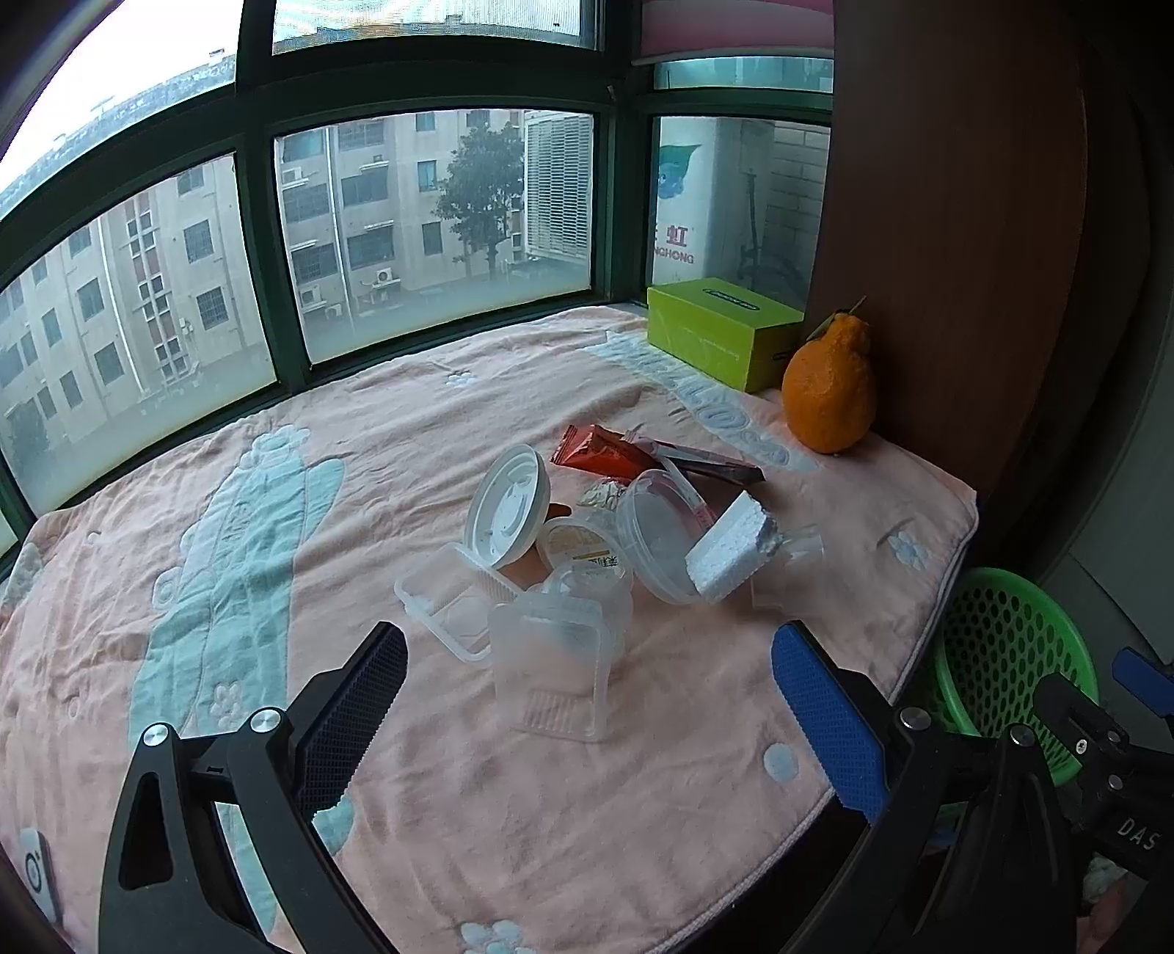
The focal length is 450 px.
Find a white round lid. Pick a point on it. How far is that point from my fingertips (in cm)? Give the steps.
Where the fingertips would meet: pixel (585, 617), depth: about 13.1 cm
White round lid: pixel (508, 507), depth: about 33.3 cm
Ahead = object depth - fingertip depth = 33.3 - 13.1 = 20.2 cm
Right of the fingertips: about -5.7 cm
Down from the fingertips: about -2.9 cm
Distance = sqrt(ahead^2 + right^2 + down^2) = sqrt(20.2^2 + (-5.7)^2 + (-2.9)^2) = 21.2 cm
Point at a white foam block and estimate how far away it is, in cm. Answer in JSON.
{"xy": [727, 551], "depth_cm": 26.3}
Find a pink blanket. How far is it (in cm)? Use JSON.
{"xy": [221, 588], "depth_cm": 29.2}
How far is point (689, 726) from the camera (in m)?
0.232
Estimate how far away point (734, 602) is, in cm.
29.8
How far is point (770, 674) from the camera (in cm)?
25.1
